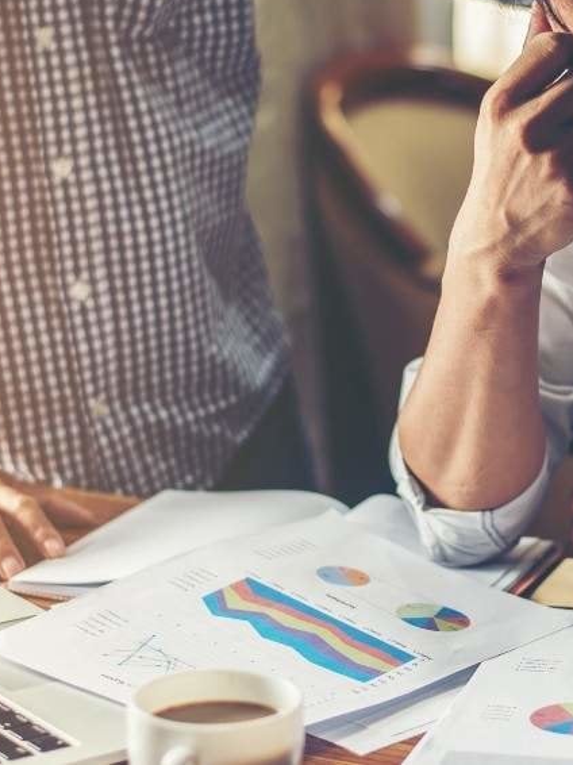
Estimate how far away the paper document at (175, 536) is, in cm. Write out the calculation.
Edge pixels: (11, 588), (316, 493)
Physical span ≈ 27.0 cm
Span in pixels = √((316 − 11)² + (588 − 493)²) = 319 px
Focal length ≈ 1500 px
Depth = focal length × physical span / span in pixels = 1500 × 27.0 / 319 = 127.0 cm
